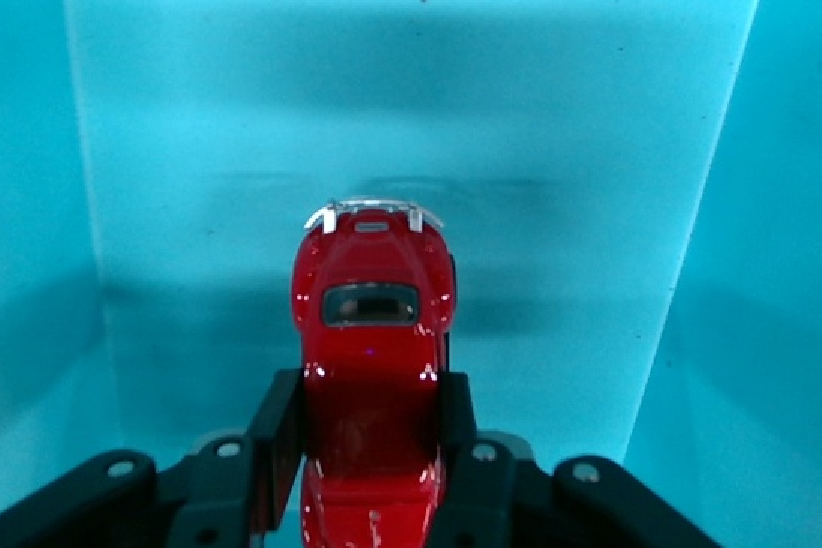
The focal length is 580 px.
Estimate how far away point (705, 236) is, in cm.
20.2
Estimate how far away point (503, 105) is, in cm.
18.8
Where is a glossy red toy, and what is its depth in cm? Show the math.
Location: (374, 280)
Endpoints: (305, 376), (435, 376)
Span in pixels = 435 - 305 = 130 px
True span: about 3.3 cm
Distance from the camera = focal length * true span / span in pixels = 580 * 3.3 / 130 = 14.7 cm
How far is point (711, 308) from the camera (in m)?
0.197
